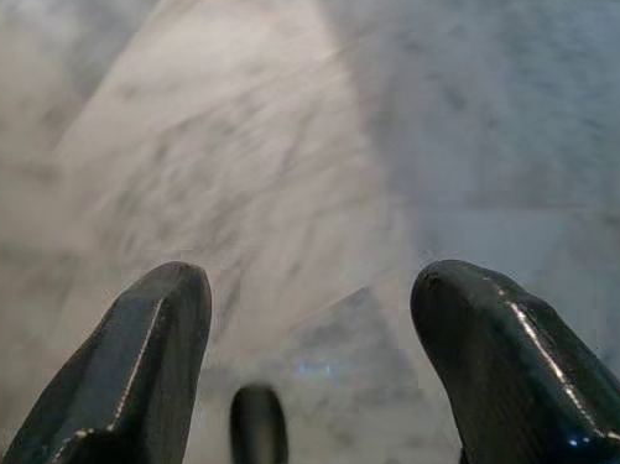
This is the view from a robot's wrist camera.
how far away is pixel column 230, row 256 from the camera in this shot 67.3 cm
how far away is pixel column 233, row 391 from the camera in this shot 64.0 cm
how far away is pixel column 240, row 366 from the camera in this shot 64.7 cm
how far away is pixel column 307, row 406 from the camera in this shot 64.7 cm
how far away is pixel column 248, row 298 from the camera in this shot 66.5 cm
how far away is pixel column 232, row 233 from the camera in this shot 68.0 cm
